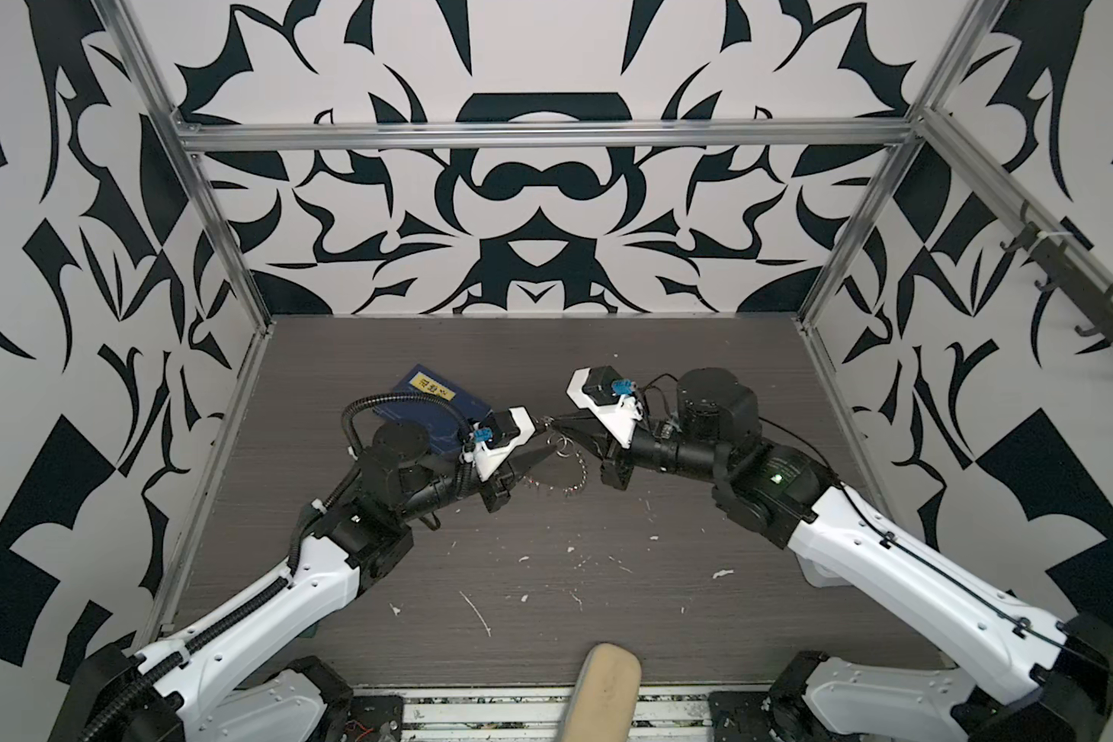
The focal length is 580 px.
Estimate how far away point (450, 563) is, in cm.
90.4
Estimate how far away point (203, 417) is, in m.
1.06
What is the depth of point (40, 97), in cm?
69.7
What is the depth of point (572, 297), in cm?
124.6
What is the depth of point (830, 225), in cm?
110.6
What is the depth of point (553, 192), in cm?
105.3
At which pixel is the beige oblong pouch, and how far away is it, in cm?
(608, 679), 75.3 cm
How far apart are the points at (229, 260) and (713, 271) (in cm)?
96.7
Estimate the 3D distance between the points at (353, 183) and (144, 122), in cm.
32.1
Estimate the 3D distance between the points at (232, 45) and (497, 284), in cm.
60.5
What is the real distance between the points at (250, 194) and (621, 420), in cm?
81.3
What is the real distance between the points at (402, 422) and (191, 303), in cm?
66.2
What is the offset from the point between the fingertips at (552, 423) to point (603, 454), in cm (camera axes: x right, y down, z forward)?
5.4, 3.1, -4.1
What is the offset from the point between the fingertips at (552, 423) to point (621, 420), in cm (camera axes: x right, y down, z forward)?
6.9, -0.9, -6.8
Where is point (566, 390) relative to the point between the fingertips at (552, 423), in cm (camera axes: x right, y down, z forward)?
0.8, -4.1, -9.8
